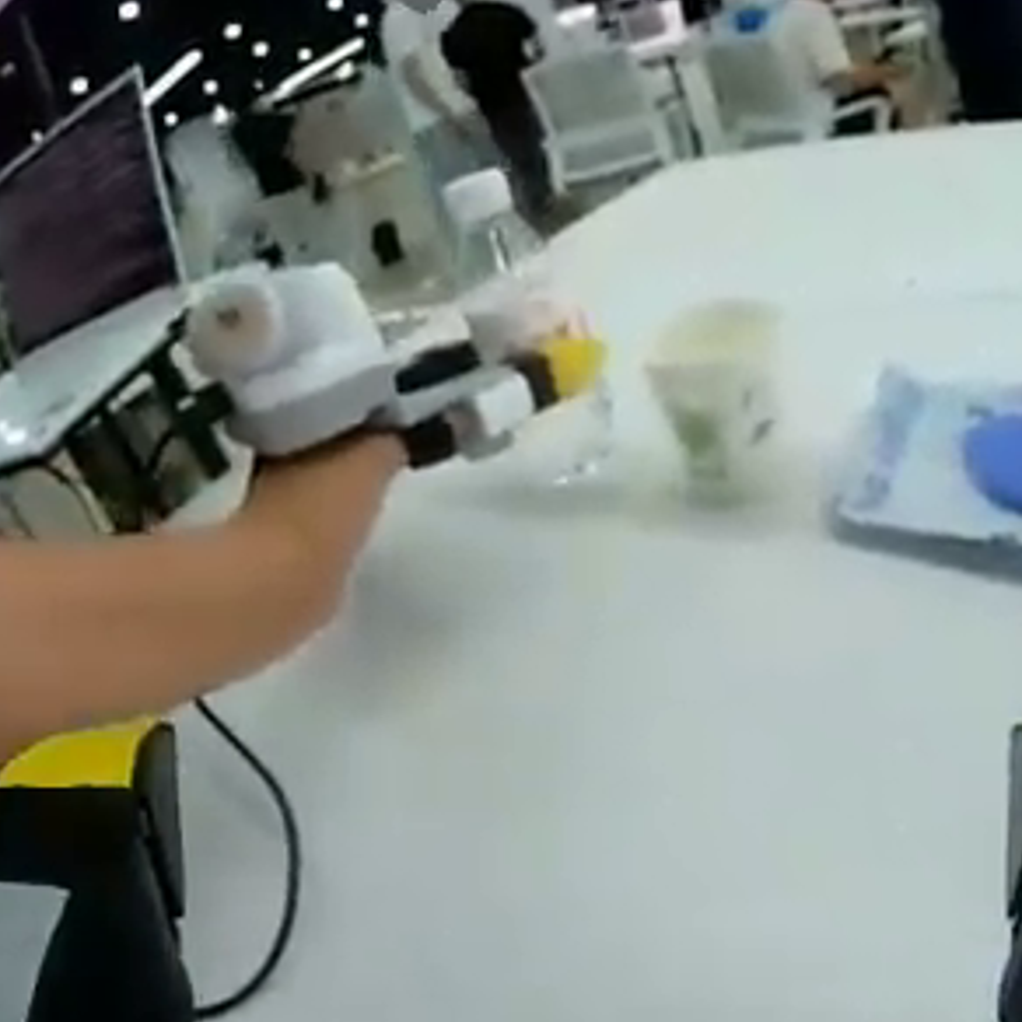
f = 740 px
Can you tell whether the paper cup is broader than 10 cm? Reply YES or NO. NO
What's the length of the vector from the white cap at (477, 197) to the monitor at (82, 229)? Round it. 54 cm
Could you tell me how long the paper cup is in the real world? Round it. 10 cm
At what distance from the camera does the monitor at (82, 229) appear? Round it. 63 cm
